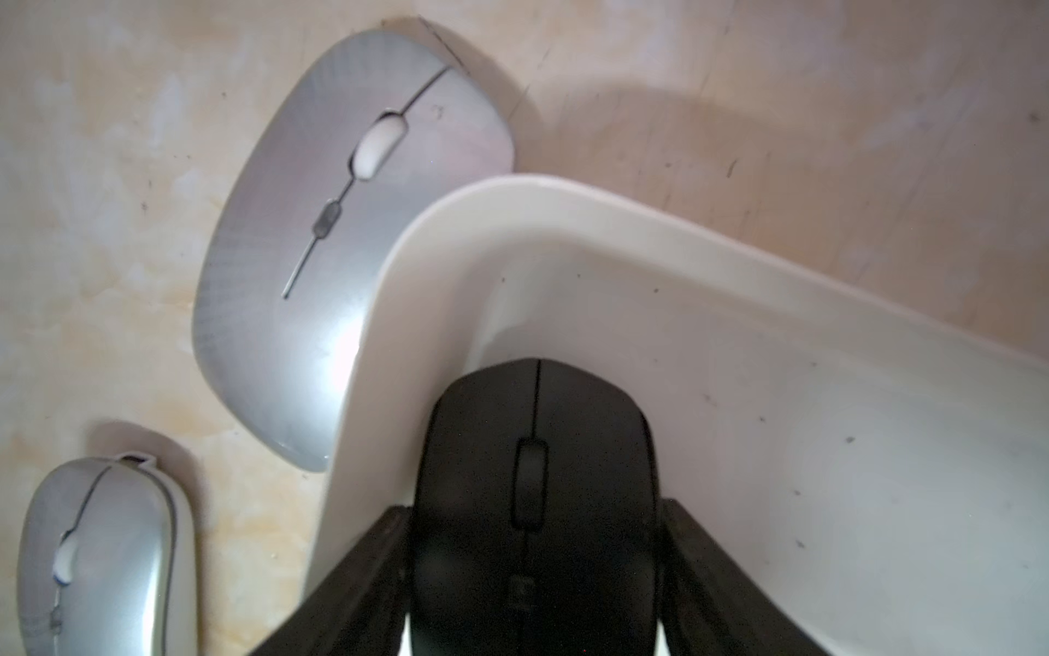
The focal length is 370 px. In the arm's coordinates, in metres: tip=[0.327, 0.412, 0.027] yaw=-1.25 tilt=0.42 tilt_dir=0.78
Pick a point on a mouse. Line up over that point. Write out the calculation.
Mouse: pixel (388, 130)
Going straight down, the gripper lands at: (528, 532)
Error right in the image ≈ -0.031 m
Error up in the image ≈ 0.091 m
Image right, in the arm's axes = (cos(yaw), sin(yaw)) = (cos(-1.25), sin(-1.25)) = (0.315, -0.949)
Image up, in the arm's axes = (-sin(yaw), cos(yaw)) = (0.949, 0.315)
Move = error right × image right + error up × image up = -0.031 × (0.315, -0.949) + 0.091 × (0.949, 0.315) = (0.077, 0.058) m
Goal = tip + move = (0.327, 0.412) + (0.077, 0.058) = (0.404, 0.470) m
Length of the move = √(0.077² + 0.058²) = 0.096 m
Lined up already (within 0.02 m)? 0.096 ≥ 0.02, so no
